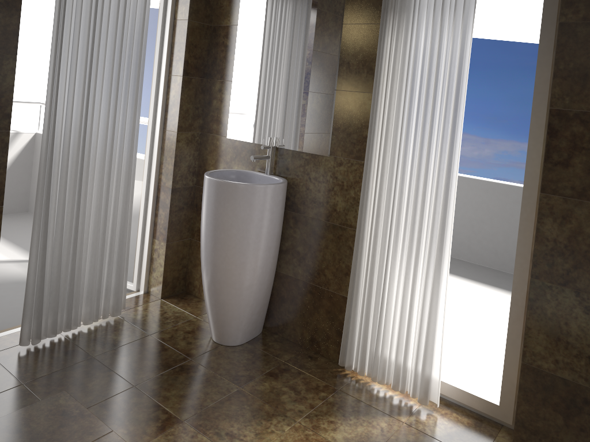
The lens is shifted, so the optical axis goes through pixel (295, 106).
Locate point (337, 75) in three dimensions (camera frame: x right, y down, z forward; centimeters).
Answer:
(23, -17, 269)

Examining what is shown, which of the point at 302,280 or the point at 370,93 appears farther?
the point at 302,280

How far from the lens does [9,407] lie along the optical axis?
2.01 metres

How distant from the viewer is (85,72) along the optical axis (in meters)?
2.57

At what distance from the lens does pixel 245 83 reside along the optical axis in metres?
3.08

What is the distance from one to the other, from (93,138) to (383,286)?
169 cm

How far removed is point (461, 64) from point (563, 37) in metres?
0.42

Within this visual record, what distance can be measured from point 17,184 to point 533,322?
4577mm

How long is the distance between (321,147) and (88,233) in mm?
1337

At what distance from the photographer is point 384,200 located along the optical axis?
8.12ft

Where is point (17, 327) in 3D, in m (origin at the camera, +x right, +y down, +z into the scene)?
(-1.48, 1.17, 2.65)

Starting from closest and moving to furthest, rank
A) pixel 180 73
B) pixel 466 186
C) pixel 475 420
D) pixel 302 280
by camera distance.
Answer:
pixel 475 420
pixel 302 280
pixel 180 73
pixel 466 186

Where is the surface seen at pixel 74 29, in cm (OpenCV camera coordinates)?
(-111, -39, 251)

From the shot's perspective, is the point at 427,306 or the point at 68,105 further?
the point at 68,105

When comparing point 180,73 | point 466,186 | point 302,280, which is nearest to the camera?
point 302,280

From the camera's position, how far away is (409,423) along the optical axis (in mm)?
2170

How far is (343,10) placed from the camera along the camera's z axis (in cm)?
269

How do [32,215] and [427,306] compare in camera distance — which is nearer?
[427,306]

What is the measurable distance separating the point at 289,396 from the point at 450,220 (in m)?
1.09

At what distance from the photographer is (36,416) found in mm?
1794

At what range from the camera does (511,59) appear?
53.7 feet

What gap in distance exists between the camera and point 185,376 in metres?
2.35

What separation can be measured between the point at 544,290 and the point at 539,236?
22 cm
